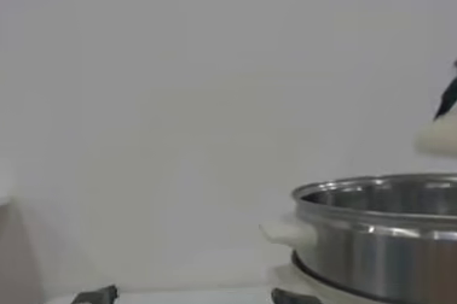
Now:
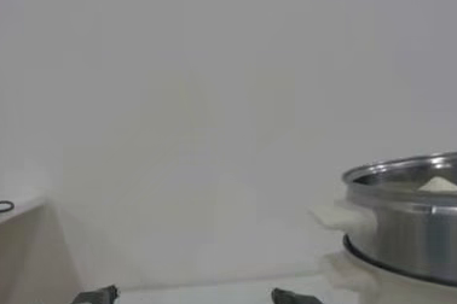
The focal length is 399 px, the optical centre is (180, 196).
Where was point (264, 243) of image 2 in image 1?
[225, 252]
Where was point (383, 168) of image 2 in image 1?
[333, 186]
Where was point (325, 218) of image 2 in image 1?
[271, 232]
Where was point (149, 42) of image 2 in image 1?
[123, 50]
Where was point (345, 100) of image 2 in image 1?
[308, 119]
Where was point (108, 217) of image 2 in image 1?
[73, 220]
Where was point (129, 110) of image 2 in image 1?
[100, 115]
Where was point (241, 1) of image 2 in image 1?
[214, 17]
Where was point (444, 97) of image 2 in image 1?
[400, 121]
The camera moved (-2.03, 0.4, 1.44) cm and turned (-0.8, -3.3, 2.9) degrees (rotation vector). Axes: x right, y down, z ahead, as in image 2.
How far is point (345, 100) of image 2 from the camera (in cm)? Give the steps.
Same point in image 1: (308, 119)
Lens distortion: small
With the camera's turn undone = (308, 119) rotated by (0.8, 3.3, -2.9) degrees = (330, 104)
Parallax in x = 330 - 345 = -15 px
Pixels from centre = 330 - 180 = 150 px
Depth = (focal length * move right - pixels from centre * move ahead) / parallax = (399 * (-2.03) - 150 * 1.44) / (-15) = (-809.97 - 216) / (-15) = -1025.97 / (-15) = 68.4 cm
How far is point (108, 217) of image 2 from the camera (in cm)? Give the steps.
Same point in image 1: (73, 220)
Lens distortion: small
With the camera's turn undone = (73, 220) rotated by (0.8, 3.3, -2.9) degrees = (99, 219)
Parallax in x = 99 - 108 = -9 px, too small to triangulate
Depth by eye: about 76.5 cm
